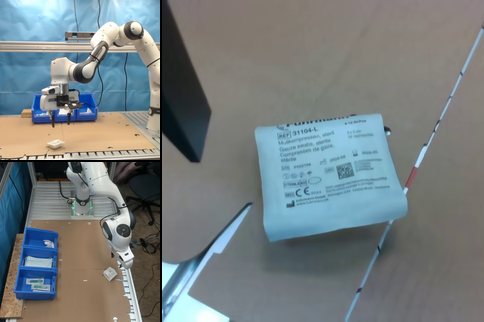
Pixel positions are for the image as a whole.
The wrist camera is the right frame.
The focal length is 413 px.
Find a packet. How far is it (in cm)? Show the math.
Position in the image: (330, 175)
Opposite edges: (262, 184), (394, 168)
Apparent size = √((394 - 262)² + (184 - 168)²) = 133 px
True size ≈ 6.9 cm
Distance from the camera = focal length · true size / apparent size = 413 · 6.9 / 133 = 21.4 cm
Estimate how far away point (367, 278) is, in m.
0.216
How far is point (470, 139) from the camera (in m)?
0.253
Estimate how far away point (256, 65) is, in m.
0.282
